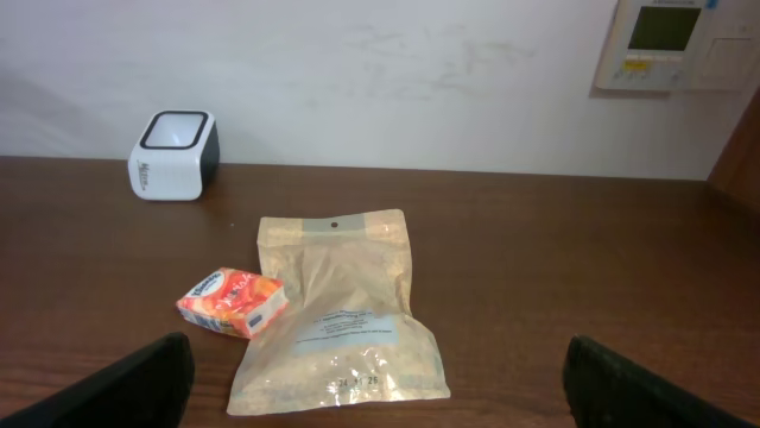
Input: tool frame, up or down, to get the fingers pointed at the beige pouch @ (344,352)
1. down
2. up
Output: 1.
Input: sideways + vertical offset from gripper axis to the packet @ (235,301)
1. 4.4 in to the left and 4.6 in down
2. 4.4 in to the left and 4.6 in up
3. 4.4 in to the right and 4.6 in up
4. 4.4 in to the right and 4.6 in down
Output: 1.
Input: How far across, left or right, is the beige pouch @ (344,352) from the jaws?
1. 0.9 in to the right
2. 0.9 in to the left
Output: 2.
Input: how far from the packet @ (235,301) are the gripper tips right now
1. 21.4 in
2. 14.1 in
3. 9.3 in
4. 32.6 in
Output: 3.
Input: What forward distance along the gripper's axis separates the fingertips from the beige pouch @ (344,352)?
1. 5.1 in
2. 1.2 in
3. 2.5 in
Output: 1.
